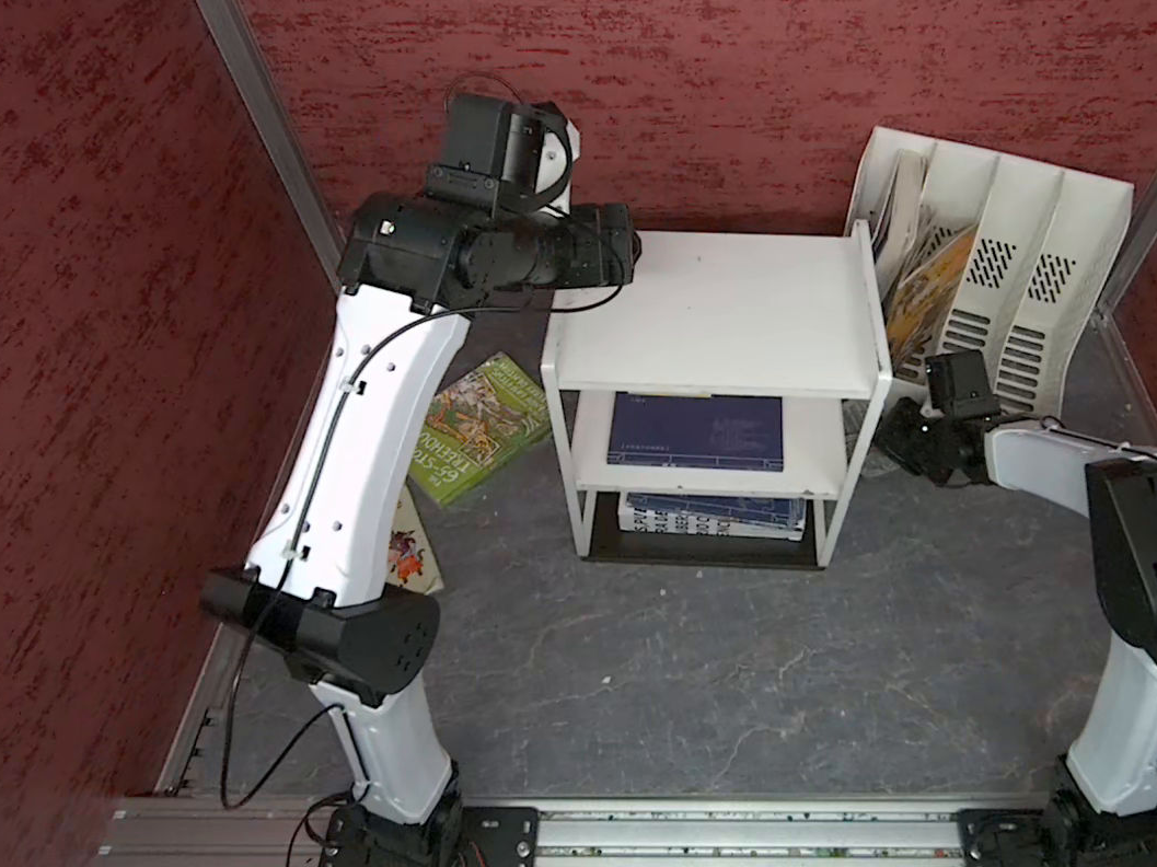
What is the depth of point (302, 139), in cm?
106.0
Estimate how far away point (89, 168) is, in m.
0.731
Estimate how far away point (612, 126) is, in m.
1.047
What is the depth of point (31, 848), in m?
0.676
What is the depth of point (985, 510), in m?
0.998
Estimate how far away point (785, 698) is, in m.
0.847
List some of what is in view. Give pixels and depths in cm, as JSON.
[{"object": "aluminium mounting rail", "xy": [585, 852], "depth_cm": 76.7}]
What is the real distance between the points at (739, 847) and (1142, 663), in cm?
43.2
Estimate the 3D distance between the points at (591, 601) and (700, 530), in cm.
15.0
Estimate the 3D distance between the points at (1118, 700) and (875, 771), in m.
0.294
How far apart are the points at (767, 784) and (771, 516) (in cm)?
27.3
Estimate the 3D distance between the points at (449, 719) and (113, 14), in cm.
77.6
